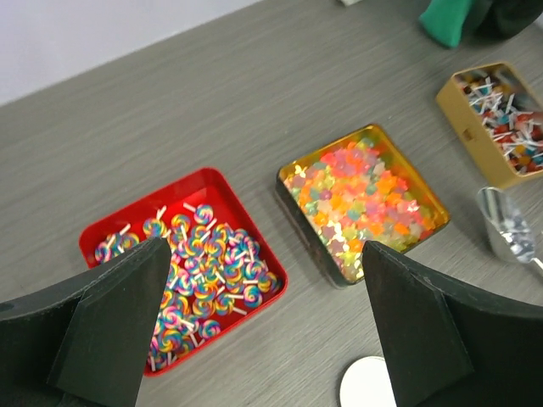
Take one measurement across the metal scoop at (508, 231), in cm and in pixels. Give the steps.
Actual size ≈ 10.0 cm
Endpoints: (495, 188), (518, 261)
Size in the image = sqrt((518 - 495)^2 + (261 - 188)^2) = 77 px
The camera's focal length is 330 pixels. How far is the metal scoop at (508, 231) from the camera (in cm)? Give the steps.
Depth = focal length * actual size / size in the image = 330 * 10.0 / 77 = 42.9 cm
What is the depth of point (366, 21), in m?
0.616
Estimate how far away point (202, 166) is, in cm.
48.0
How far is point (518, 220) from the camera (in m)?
0.444
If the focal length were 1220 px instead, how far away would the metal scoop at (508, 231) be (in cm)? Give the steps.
Depth = focal length * actual size / size in the image = 1220 * 10.0 / 77 = 158.4 cm
